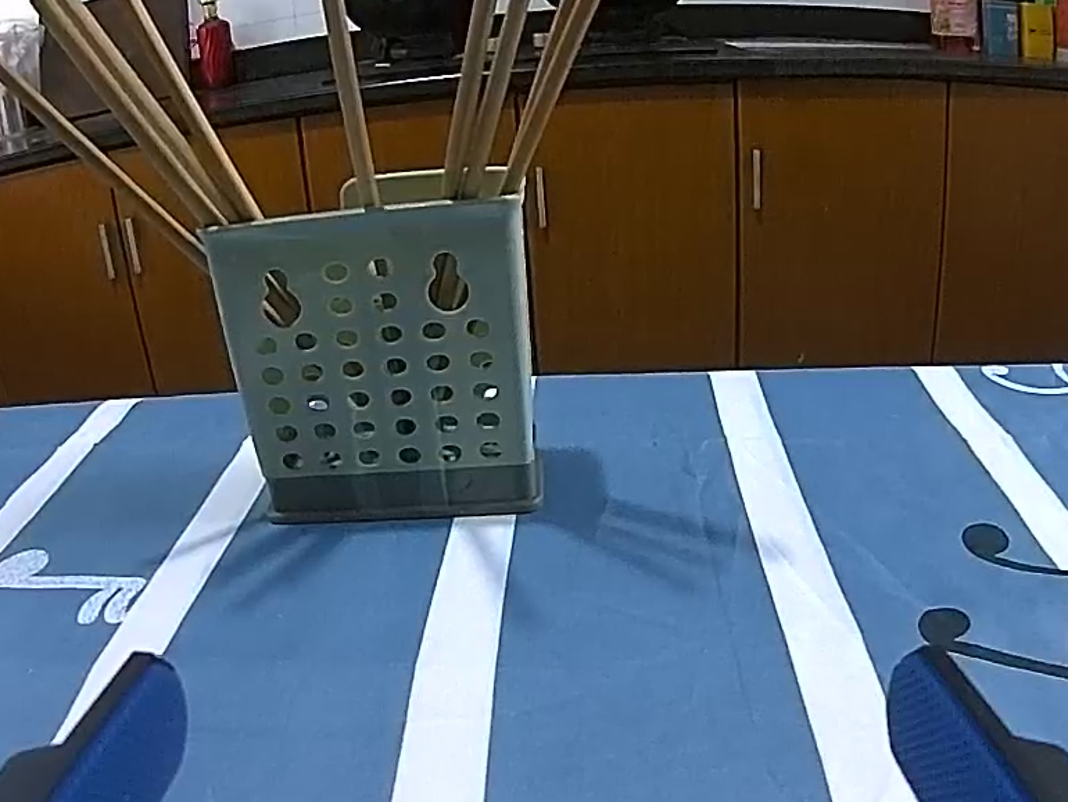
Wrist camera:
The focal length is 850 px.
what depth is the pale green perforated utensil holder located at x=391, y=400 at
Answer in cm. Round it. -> I'd estimate 36 centimetres.
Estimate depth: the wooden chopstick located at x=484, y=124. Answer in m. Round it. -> About 0.29 metres.
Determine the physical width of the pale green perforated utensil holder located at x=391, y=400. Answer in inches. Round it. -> That'd be about 5 inches.
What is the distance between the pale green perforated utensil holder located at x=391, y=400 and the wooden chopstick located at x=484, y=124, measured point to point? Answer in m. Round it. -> It's about 0.12 metres.
